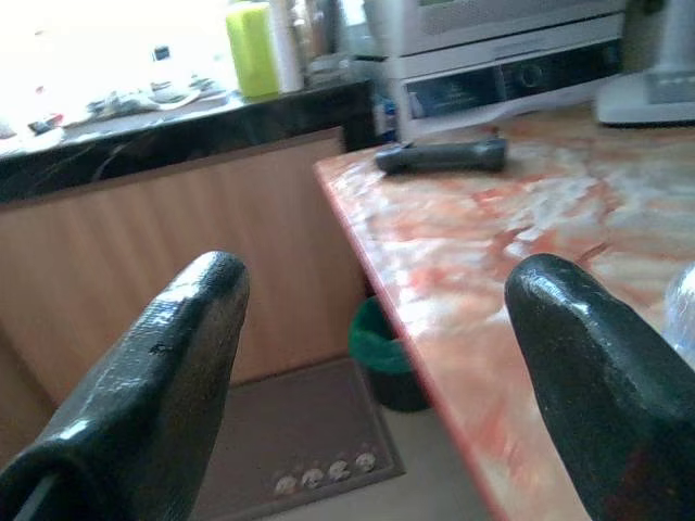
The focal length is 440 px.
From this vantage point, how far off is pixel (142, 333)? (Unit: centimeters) about 6.7cm
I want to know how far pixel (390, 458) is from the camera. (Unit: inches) about 35.4in
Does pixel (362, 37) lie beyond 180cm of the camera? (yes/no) no
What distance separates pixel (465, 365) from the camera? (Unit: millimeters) about 243mm
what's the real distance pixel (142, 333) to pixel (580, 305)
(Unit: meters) about 0.073m
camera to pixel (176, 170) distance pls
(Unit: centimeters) about 86.2cm
